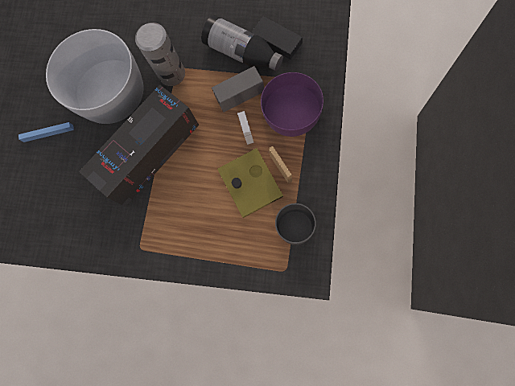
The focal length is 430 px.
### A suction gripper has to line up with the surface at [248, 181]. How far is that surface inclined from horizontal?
1°

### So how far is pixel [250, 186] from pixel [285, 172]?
7 centimeters

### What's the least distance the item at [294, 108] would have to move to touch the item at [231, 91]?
1 centimeter

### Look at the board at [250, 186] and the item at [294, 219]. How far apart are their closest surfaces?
3 centimeters

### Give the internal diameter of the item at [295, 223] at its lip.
6 centimeters

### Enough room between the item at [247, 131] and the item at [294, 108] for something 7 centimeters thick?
no

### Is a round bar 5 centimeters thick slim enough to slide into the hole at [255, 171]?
no

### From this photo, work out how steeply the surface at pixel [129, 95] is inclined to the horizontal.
85°

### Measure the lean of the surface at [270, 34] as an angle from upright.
90°

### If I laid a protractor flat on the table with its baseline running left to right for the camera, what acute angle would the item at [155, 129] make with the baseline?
49°

